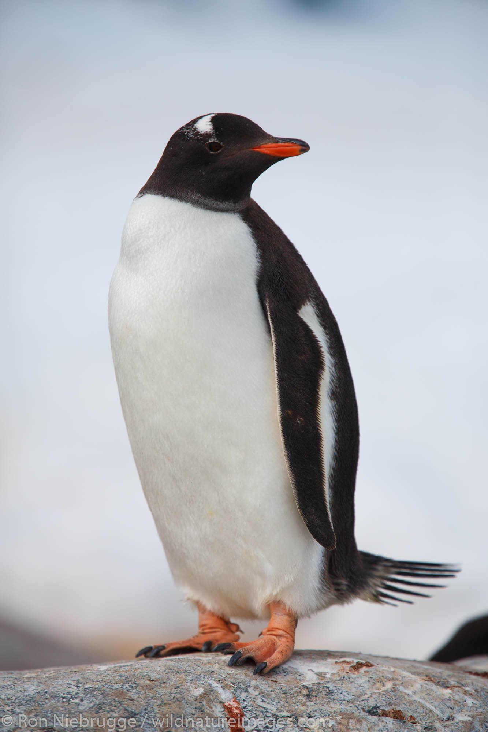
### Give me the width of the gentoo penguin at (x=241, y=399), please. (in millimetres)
283 mm

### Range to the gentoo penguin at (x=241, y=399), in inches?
49.9 in

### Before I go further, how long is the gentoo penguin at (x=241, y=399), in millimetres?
670 mm

